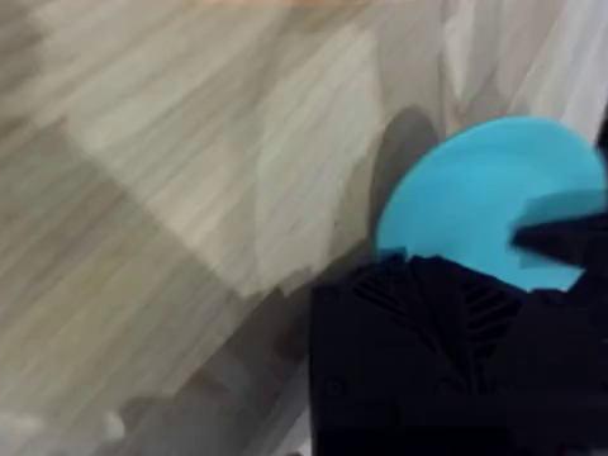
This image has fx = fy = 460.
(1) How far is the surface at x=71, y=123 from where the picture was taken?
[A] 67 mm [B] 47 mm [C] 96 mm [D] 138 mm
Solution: C
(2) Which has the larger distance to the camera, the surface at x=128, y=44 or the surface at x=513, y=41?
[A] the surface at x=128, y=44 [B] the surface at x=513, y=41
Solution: B
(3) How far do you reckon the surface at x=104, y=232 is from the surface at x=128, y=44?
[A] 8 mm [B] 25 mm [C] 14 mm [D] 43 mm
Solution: D
